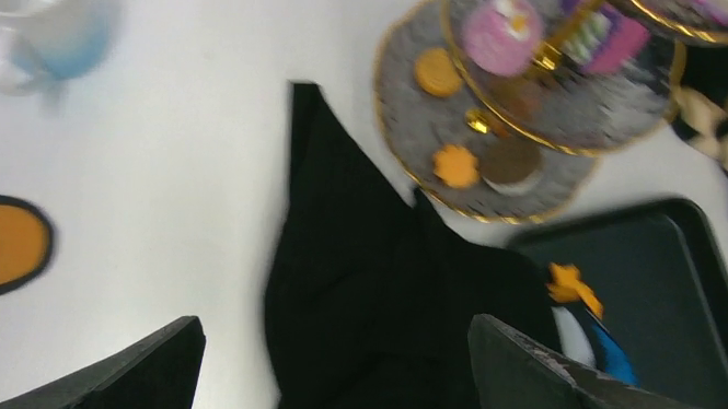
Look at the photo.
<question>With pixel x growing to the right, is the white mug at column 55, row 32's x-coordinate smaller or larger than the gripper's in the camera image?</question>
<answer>smaller</answer>
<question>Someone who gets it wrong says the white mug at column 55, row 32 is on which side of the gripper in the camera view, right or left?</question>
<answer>right</answer>
